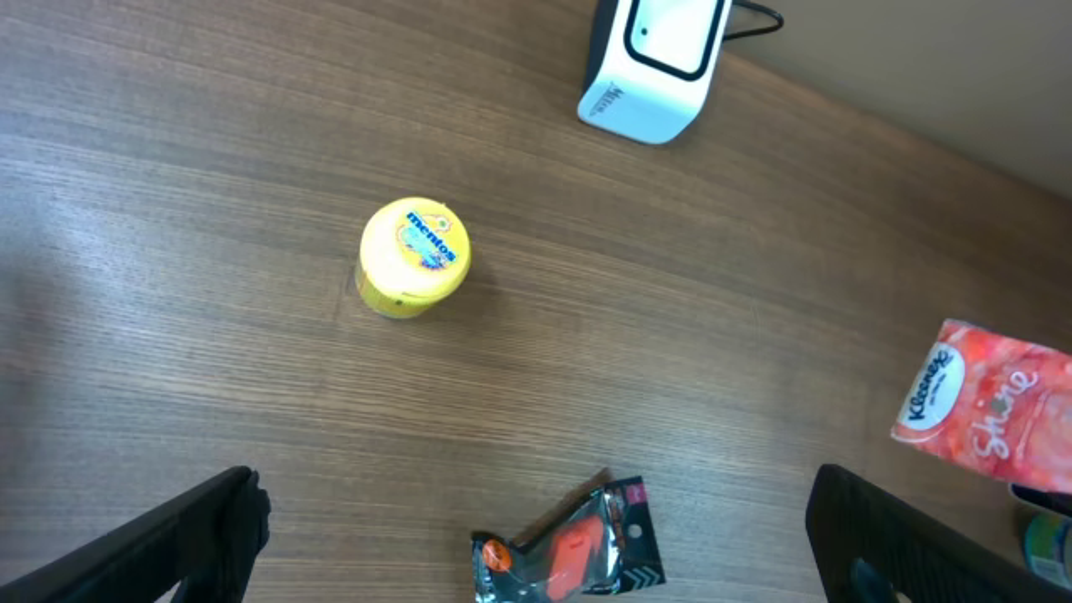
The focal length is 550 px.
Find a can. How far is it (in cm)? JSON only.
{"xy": [414, 258], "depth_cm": 27.4}
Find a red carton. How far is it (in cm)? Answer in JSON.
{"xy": [984, 417], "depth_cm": 18.5}
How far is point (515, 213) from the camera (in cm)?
40.8
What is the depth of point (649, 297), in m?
0.440
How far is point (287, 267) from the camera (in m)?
0.346
